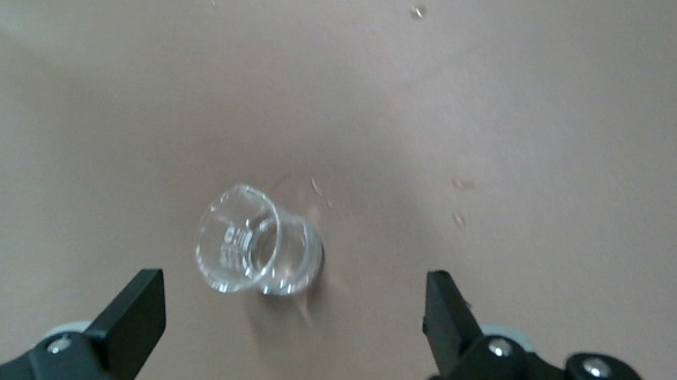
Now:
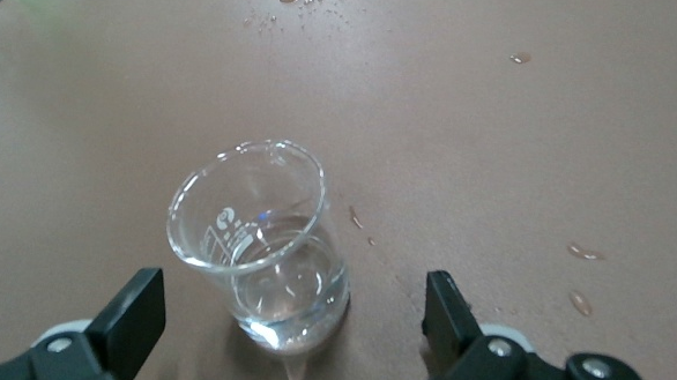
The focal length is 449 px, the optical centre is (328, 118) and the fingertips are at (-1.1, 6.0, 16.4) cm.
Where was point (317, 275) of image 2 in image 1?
[300, 240]
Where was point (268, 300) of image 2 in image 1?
[277, 269]
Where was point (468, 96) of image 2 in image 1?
[381, 62]
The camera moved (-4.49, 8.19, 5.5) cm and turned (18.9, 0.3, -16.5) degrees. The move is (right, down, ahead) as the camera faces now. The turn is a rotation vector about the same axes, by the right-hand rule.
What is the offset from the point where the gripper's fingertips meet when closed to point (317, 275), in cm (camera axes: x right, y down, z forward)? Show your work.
In image 1: (300, 240)
Lens distortion: small
With the camera's turn undone = (300, 240) rotated by (-18.9, -0.3, 16.5) degrees = (231, 403)
Shift in y = 403 − 275 = 128 px
Pixels from centre = 403 − 118 = 285 px
Depth = (focal length × move down − pixels from centre × move ahead) / shift = (449 × 8.19 − 285 × 5.5) / 128 = (3677.31 − 1567.5) / 128 = 2109.81 / 128 = 16.5 cm
Right of the camera = (x − centre x) × depth / focal length = (317 − 328) × 16.5 / 449 = -0.4 cm
Down from the camera = (y − centre y) × depth / focal length = (275 − 118) × 16.5 / 449 = 5.8 cm
From the fingertips = (right, down, depth) − fingertips = (-0.4, 5.8, 16.5) − (-1.1, 6.0, 16.4) = (0.7, -0.2, 0.1) cm
If I closed now, would that point be between the fingertips? yes
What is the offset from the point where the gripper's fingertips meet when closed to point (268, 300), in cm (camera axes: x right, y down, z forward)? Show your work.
In image 1: (277, 269)
Lens distortion: small
With the camera's turn undone = (277, 269) rotated by (-18.9, -0.3, 16.5) degrees = (193, 433)
Shift in y = 433 − 300 = 133 px
Pixels from centre = 433 − 118 = 315 px
Depth = (focal length × move down − pixels from centre × move ahead) / shift = (449 × 8.19 − 315 × 5.5) / 133 = (3677.31 − 1732.5) / 133 = 1944.81 / 133 = 14.6 cm
Right of the camera = (x − centre x) × depth / focal length = (268 − 328) × 14.6 / 449 = -2.0 cm
Down from the camera = (y − centre y) × depth / focal length = (300 − 118) × 14.6 / 449 = 5.9 cm
From the fingertips = (right, down, depth) − fingertips = (-2.0, 5.9, 14.6) − (-1.1, 6.0, 16.4) = (-0.9, -0.1, -1.8) cm
If I closed now, would that point be between the fingertips? yes
